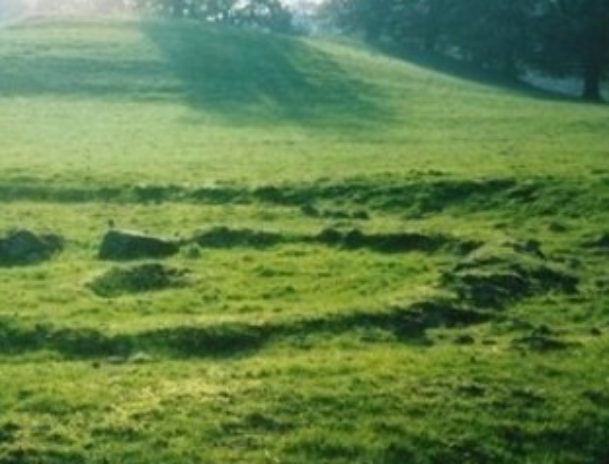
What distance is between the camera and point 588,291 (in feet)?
85.5

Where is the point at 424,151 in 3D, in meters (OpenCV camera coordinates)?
(5.25, -3.53, 48.35)

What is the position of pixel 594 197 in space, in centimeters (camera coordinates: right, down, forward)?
(942, -106, 3612)

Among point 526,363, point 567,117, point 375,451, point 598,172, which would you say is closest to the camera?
point 375,451

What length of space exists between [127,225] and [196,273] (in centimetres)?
698

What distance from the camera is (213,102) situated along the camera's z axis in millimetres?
67973

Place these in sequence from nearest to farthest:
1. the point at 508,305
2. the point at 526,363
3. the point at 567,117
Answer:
1. the point at 526,363
2. the point at 508,305
3. the point at 567,117

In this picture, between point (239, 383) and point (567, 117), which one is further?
point (567, 117)

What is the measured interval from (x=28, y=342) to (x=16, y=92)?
2014 inches

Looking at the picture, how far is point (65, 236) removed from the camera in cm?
3096

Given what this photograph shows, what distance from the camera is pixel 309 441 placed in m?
15.5

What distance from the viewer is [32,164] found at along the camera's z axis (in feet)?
139

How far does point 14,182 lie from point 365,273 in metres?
17.2

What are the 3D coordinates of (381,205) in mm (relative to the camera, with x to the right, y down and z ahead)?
(2581, -866, 36745)

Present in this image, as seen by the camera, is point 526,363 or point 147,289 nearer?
point 526,363

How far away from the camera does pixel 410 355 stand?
64.8 feet

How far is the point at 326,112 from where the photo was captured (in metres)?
65.7

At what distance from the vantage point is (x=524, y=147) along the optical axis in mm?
49301

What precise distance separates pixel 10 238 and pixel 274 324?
10.4 m

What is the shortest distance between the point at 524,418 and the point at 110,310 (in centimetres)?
1008

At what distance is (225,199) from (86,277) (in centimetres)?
1247

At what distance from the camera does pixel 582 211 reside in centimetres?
3504

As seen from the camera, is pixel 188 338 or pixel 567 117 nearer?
pixel 188 338
